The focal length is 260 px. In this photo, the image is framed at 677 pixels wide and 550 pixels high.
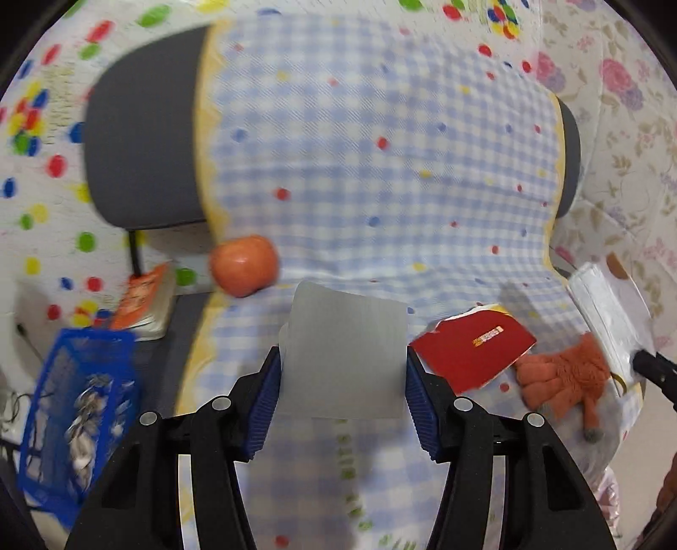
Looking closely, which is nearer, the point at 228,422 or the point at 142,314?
the point at 228,422

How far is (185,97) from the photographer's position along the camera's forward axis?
0.195m

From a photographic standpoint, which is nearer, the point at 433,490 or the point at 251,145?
the point at 433,490

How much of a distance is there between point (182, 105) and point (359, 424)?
0.363 meters

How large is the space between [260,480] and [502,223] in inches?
18.20

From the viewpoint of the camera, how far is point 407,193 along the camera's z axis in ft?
1.014

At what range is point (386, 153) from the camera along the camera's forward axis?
0.273 metres

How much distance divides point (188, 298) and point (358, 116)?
0.296 metres

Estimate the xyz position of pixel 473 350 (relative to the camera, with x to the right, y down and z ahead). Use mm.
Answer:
(124, 58, 218)

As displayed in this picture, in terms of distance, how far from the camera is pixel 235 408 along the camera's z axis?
71mm

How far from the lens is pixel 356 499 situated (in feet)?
0.430

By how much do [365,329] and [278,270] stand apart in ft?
0.697

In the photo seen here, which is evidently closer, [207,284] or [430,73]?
[430,73]

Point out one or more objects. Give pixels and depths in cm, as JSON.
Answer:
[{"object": "checked cover", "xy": [381, 178], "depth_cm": 28.8}]

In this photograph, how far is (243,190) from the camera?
0.268 meters

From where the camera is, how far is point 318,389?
0.347 ft

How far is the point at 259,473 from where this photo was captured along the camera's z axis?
14.4 cm

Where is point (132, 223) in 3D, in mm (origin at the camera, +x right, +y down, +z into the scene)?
(-270, -84, 250)
